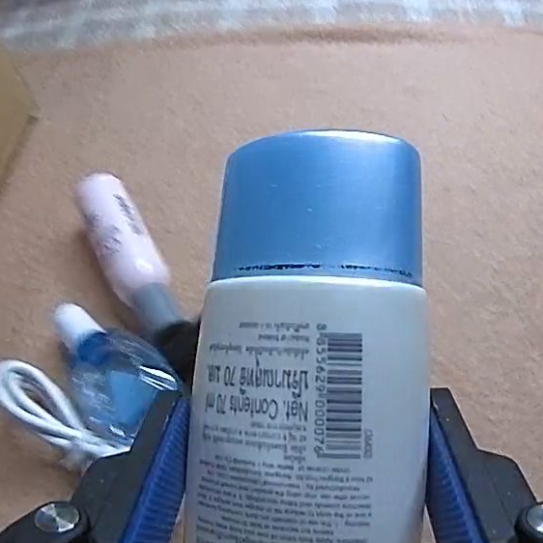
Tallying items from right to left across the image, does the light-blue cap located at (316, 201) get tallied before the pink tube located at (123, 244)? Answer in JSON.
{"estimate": "yes"}

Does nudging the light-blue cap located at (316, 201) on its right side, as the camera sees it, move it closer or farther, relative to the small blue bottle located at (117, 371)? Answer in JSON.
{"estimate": "closer"}

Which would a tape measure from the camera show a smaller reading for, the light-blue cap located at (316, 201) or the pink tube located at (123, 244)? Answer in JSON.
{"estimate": "the light-blue cap"}

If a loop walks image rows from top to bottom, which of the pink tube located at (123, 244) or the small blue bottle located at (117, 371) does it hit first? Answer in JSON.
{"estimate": "the pink tube"}

